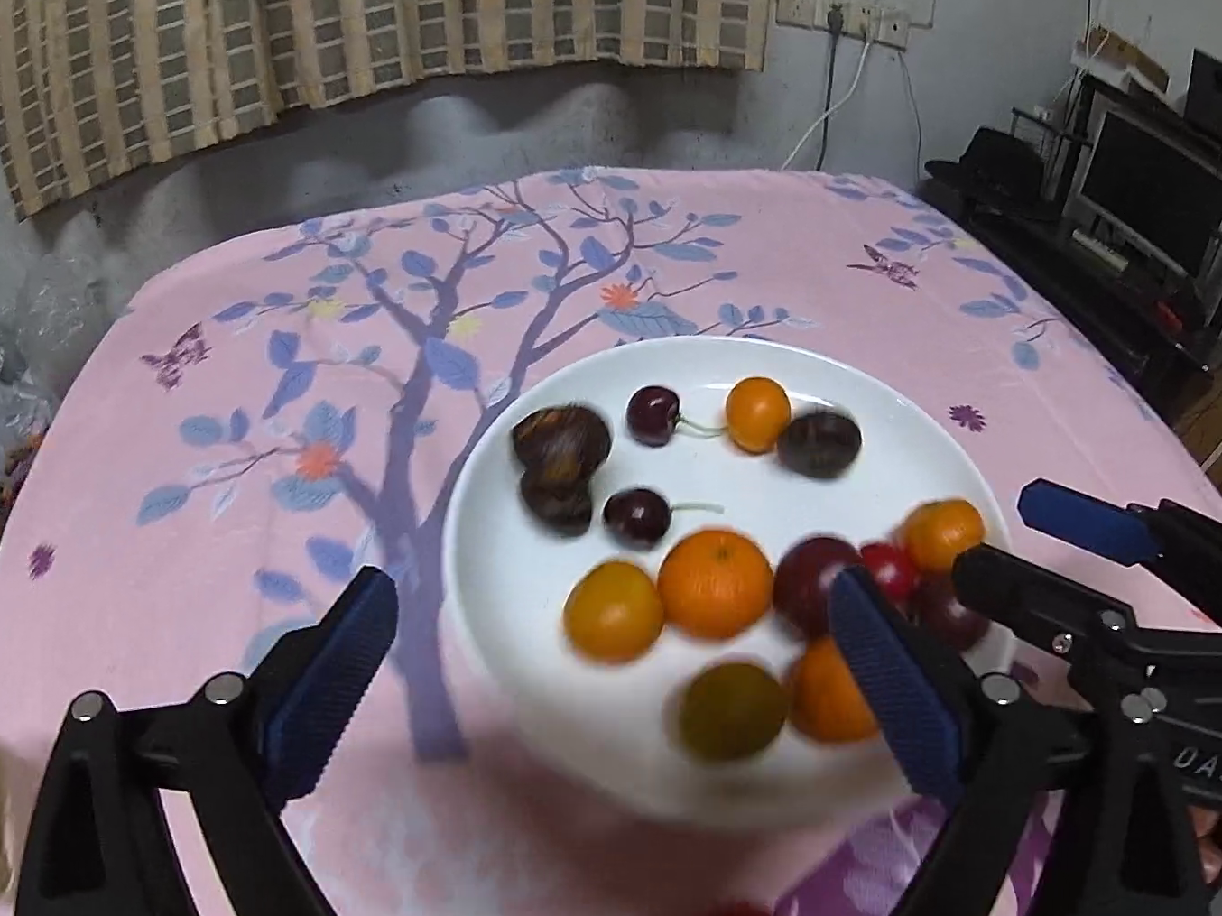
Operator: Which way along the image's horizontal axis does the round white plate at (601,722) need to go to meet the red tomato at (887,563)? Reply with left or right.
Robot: Right
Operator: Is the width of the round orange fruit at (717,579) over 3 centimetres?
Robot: Yes
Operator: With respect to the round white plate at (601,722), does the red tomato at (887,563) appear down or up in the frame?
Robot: Up
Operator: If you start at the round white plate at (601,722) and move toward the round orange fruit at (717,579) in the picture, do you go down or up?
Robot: Up
